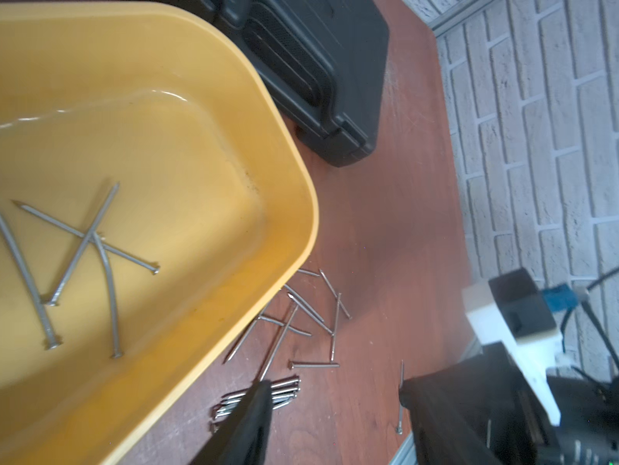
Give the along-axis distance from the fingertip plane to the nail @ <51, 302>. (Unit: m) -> 0.051
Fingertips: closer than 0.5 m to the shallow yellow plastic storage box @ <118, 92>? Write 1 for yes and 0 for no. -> 1
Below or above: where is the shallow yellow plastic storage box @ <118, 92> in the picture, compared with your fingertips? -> above
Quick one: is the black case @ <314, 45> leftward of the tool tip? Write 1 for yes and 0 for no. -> 1
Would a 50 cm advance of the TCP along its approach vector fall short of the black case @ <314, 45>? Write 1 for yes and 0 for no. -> 0
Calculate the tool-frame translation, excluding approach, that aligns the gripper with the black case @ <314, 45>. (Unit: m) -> left: 0.025, up: 0.127
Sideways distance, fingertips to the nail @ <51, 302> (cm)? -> left: 16.1
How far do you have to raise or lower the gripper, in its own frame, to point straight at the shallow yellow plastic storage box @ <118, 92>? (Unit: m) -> up: 0.092
